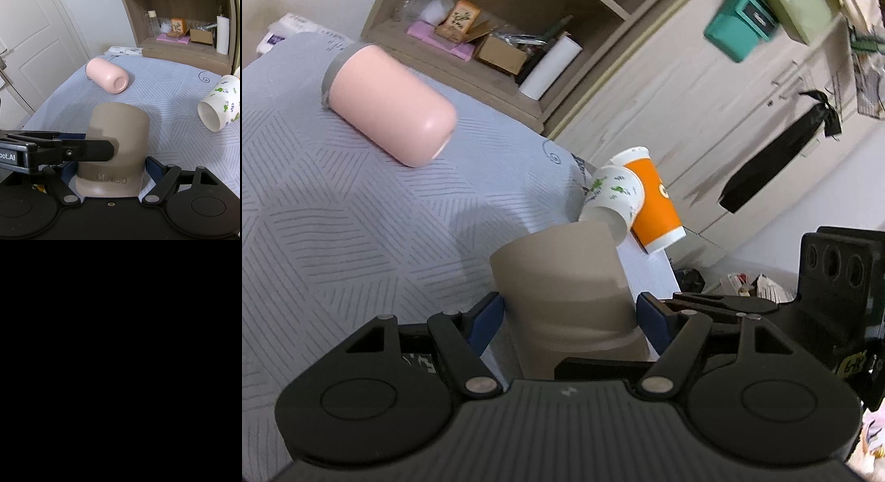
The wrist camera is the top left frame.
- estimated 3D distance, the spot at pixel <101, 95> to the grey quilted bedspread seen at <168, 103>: 5.9 in
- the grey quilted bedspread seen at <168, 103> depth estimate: 9.6 in
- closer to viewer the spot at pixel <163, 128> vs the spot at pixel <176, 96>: The spot at pixel <163, 128>
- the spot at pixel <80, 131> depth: 10.0 in
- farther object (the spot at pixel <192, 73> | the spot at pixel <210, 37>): The spot at pixel <210, 37>
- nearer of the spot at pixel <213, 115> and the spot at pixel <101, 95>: The spot at pixel <213, 115>
